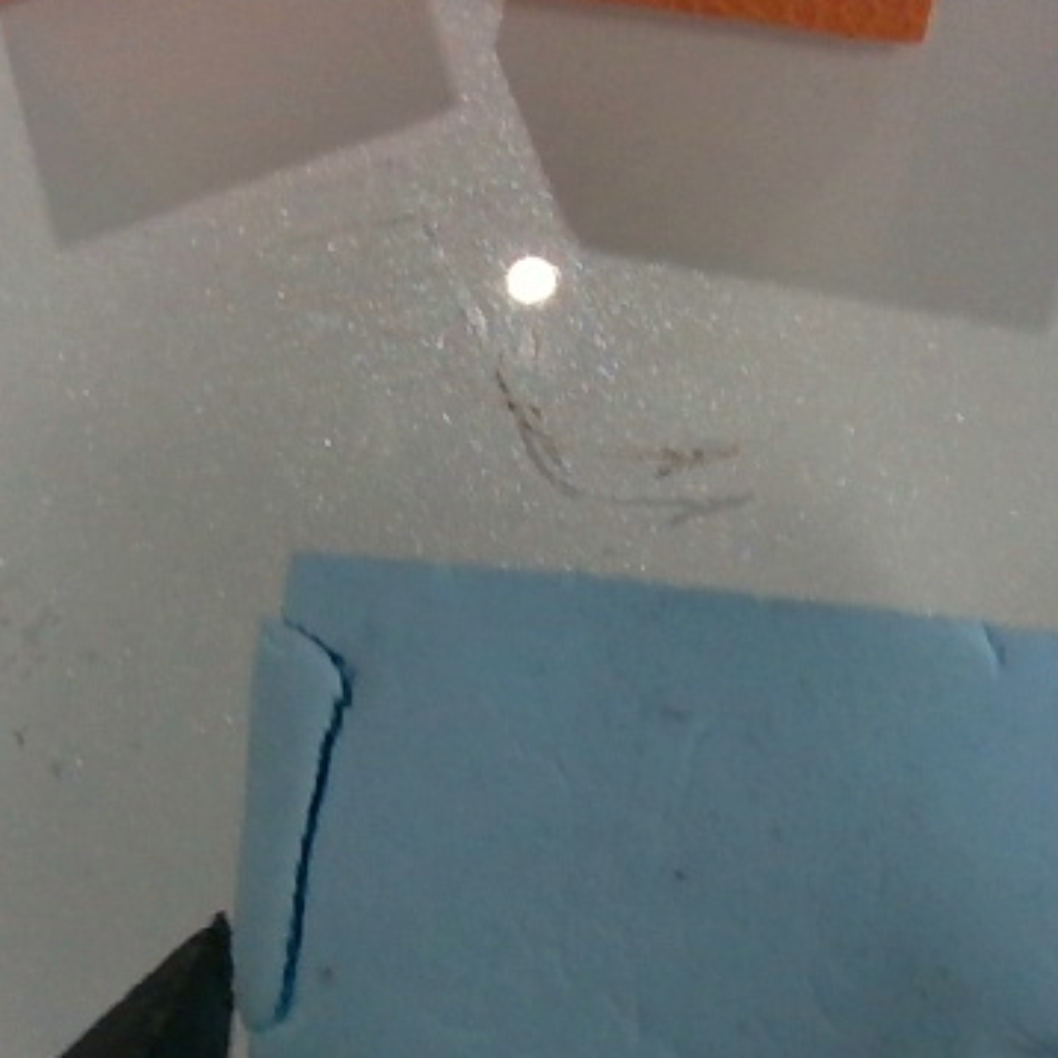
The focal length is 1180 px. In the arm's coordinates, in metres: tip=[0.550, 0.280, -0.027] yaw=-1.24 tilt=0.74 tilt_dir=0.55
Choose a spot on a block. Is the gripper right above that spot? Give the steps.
Block: at (681, 988)
Spot straight below the gripper: (627, 943)
Error right in the picture ≈ 0.006 m
Error up in the picture ≈ -0.002 m
Picture right, in the arm's axes = (cos(yaw), sin(yaw)) = (cos(-1.24), sin(-1.24)) = (0.325, -0.946)
Picture up, in the arm's axes = (-sin(yaw), cos(yaw)) = (0.946, 0.325)
Move = error right × picture right + error up × picture up = 0.006 × (0.325, -0.946) + (-0.002) × (0.946, 0.325) = (0.000, -0.006) m
Goal = tip + move = (0.550, 0.280) + (0.000, -0.006) = (0.550, 0.274) m
Distance to move = √(0.000² + (-0.006)²) = 0.006 m
Lined up (within 0.02 m)? 0.006 < 0.02, so yes
